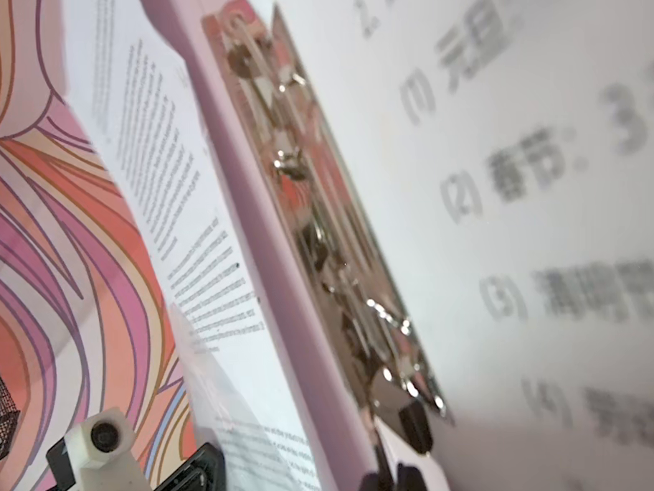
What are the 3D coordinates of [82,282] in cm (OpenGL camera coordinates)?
(-30.0, -4.1, -65.3)

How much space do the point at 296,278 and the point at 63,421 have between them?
2.146 feet

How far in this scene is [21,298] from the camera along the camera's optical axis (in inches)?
25.09

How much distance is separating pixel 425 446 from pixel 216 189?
85 millimetres

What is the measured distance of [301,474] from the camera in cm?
17.5

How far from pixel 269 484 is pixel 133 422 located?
526 millimetres

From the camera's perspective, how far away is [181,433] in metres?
0.70

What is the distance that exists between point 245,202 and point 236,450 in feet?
0.57

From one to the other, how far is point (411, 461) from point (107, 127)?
216mm

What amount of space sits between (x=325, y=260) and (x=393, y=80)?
0.06 metres

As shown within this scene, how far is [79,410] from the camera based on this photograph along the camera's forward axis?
66.7 centimetres

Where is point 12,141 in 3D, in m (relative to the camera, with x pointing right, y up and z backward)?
(-0.363, 0.116, -0.616)

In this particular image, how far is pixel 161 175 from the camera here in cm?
19.3

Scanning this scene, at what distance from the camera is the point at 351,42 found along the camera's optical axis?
62 millimetres

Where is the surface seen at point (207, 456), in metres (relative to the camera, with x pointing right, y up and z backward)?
(-0.071, -0.123, -0.320)

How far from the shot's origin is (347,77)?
0.216ft

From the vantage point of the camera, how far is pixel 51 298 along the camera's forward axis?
2.116 feet

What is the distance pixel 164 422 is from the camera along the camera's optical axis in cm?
69.7
